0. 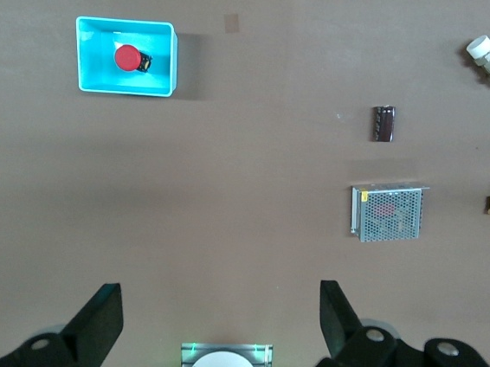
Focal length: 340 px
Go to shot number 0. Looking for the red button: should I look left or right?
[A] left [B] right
[A]
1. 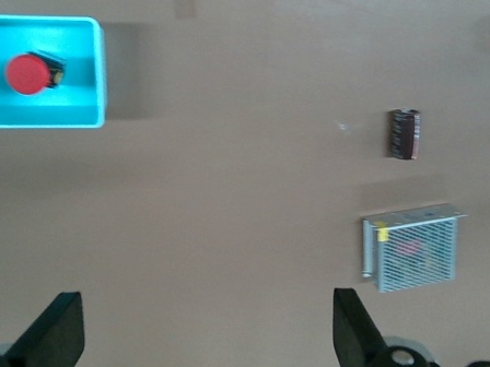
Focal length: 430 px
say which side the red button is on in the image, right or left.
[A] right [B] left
[B]
